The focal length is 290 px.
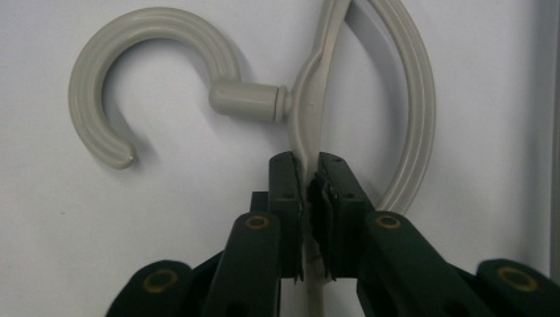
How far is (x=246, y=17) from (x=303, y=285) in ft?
0.35

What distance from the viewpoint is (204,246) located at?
111mm

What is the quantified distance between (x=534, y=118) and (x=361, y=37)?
0.256ft

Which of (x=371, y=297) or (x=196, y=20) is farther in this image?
(x=196, y=20)

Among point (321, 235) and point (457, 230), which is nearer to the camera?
point (321, 235)

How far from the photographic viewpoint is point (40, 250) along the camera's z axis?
111 mm

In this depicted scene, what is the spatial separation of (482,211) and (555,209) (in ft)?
0.09

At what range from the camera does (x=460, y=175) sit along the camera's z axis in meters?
0.11

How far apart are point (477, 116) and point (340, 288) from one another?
88mm

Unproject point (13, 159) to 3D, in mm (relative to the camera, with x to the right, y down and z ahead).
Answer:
(-107, 0, 115)

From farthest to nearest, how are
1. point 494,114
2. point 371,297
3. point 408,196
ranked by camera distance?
point 494,114 > point 408,196 > point 371,297

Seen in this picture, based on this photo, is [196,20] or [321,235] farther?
[196,20]

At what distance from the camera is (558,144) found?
0.12 m

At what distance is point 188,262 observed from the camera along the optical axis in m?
0.11

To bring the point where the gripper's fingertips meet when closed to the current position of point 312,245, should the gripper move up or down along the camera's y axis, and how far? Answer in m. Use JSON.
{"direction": "down", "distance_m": 0.019}

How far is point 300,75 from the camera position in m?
0.09

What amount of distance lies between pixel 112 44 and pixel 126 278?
9.2 cm

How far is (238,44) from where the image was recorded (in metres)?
0.12

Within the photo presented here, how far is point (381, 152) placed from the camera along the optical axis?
0.12 m

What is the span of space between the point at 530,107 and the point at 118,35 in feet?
0.56

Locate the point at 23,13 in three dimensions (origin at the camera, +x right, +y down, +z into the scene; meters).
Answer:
(-0.109, -0.061, 0.121)

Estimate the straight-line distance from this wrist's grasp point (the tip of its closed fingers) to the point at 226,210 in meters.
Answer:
0.03

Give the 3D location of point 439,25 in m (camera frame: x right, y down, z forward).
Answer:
(0.068, -0.056, 0.121)

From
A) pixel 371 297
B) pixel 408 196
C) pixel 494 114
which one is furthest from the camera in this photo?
pixel 494 114

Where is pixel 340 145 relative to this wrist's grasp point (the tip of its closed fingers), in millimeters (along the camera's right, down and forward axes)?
(15, -11, 3)

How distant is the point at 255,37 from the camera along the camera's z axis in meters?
0.12

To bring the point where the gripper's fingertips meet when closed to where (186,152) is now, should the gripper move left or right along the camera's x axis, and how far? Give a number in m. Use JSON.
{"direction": "left", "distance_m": 0.046}
